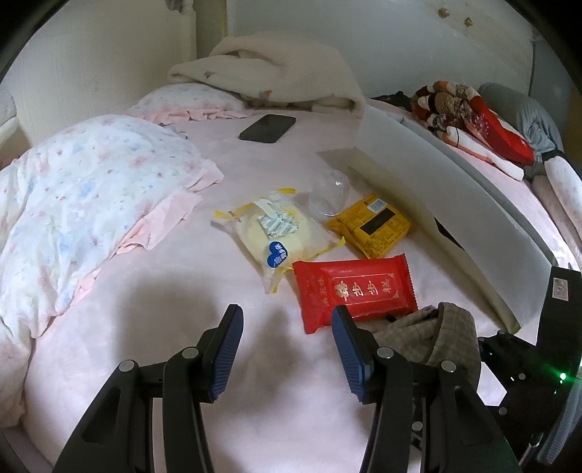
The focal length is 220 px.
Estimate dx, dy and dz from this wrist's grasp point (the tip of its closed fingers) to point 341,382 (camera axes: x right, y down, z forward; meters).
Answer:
(0.042, 0.066, 0.018)

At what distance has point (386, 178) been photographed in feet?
0.857

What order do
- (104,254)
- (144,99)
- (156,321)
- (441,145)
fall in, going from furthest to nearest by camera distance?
(144,99) → (441,145) → (104,254) → (156,321)

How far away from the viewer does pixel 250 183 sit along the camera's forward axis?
0.309 meters

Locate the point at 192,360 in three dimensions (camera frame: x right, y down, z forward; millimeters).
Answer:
(-35, 40, 71)

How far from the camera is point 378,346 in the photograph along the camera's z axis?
0.079 metres

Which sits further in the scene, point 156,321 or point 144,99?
point 144,99

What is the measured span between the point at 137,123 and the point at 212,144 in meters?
0.166

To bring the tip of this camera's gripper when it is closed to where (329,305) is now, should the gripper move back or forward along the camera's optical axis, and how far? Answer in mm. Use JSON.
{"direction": "forward", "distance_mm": 46}

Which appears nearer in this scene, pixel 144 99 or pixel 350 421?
pixel 350 421

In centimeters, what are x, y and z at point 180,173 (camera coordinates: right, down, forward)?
(-15.3, -11.3, 27.9)

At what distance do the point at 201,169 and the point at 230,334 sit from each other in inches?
11.34

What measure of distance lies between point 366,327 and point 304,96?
0.615 m

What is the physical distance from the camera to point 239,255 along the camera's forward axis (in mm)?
225

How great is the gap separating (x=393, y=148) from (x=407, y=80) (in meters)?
1.105

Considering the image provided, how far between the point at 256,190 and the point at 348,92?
1.670 ft

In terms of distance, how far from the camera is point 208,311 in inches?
7.25

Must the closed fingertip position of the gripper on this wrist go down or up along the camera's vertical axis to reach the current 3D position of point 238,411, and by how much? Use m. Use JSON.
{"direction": "down", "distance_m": 0.082}

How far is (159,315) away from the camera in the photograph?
17.6 cm

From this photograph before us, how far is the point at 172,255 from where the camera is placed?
8.74 inches

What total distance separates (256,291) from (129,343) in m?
0.133

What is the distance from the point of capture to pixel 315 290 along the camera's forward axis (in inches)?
7.24

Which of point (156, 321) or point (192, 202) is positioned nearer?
point (156, 321)

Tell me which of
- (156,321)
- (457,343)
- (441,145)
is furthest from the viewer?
(441,145)

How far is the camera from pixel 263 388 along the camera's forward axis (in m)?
0.145

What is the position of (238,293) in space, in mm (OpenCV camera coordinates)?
(-45, 37, 198)

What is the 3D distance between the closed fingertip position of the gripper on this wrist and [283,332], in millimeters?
55
